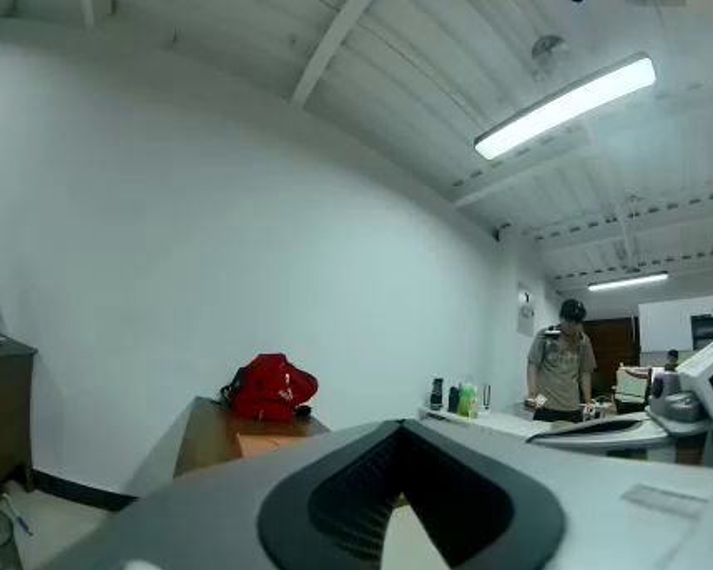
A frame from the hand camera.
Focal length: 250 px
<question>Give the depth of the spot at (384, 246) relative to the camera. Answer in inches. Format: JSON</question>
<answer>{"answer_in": 72.6}</answer>
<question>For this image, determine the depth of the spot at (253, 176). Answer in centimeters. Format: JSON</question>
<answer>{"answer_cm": 141.8}</answer>
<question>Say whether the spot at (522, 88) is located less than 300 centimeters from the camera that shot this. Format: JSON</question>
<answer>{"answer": true}</answer>
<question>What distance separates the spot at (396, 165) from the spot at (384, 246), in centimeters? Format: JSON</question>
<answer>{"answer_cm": 80.4}</answer>
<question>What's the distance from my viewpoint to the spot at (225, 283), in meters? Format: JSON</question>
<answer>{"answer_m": 1.263}</answer>
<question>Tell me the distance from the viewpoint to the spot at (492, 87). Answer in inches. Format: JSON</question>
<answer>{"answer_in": 52.1}</answer>
